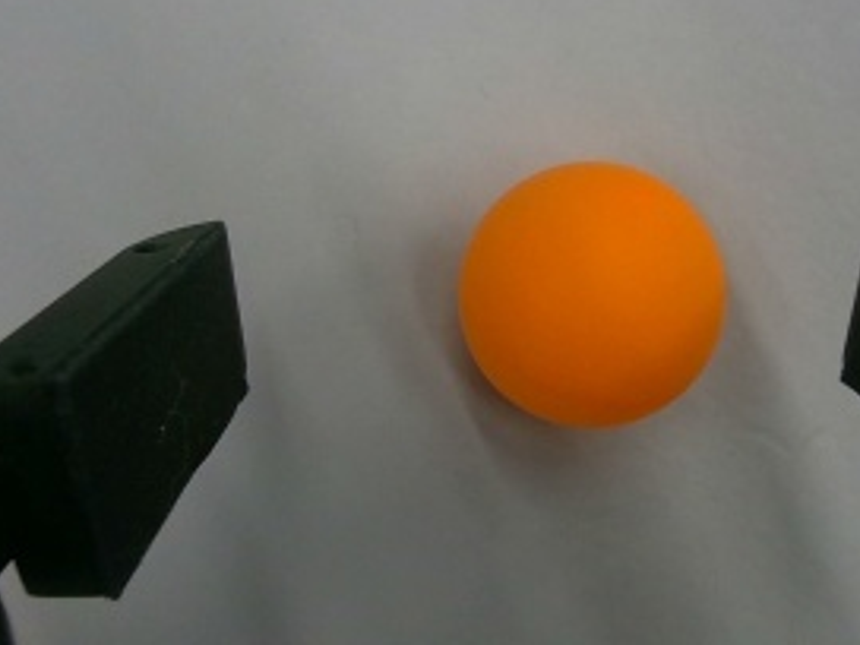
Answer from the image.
What width must the gripper clear to close on the orange ball in centimeters? No need to be exact. 4
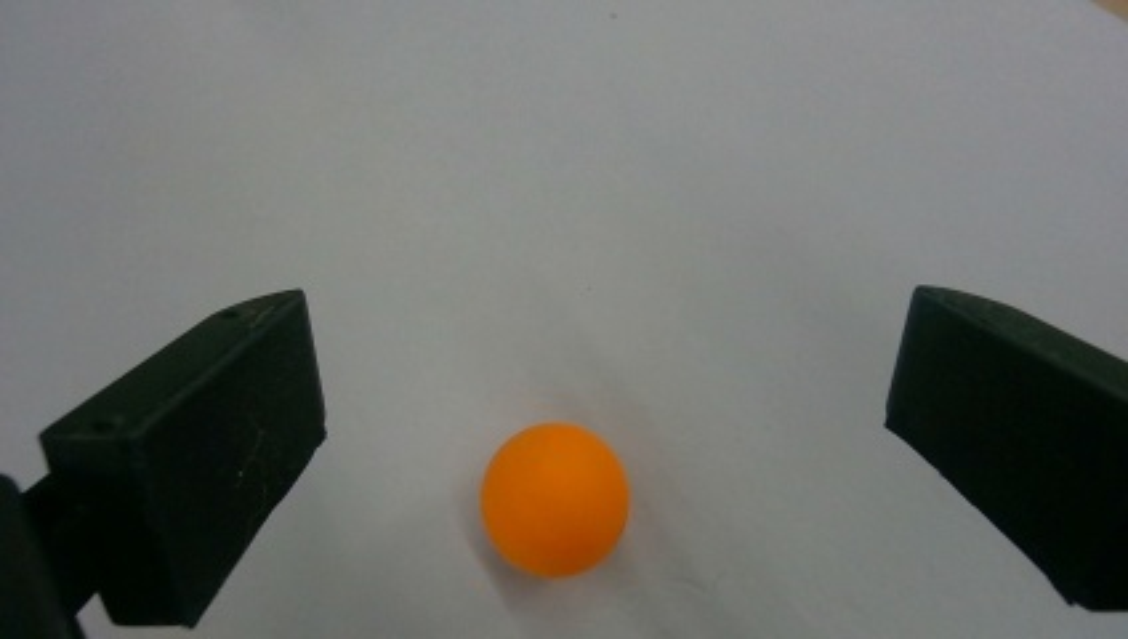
What width must the gripper clear to close on the ball in centimeters? No need to be exact. 4
